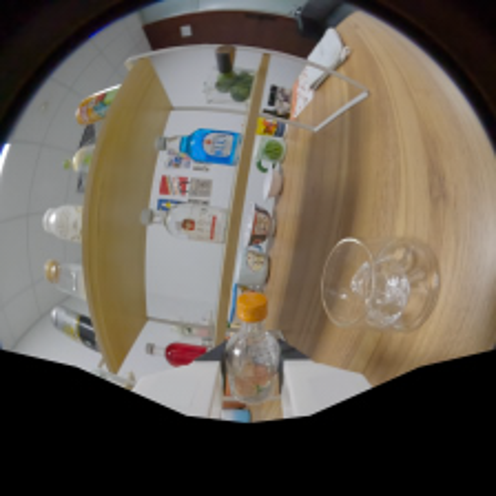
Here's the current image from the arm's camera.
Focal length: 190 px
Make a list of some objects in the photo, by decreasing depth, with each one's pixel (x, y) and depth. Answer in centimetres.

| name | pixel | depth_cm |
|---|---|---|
| red liquid bottle | [178, 355] | 22.0 |
| wooden shelf | [125, 158] | 20.4 |
| glass jar | [189, 222] | 18.5 |
| blue liquid bottle | [215, 147] | 17.7 |

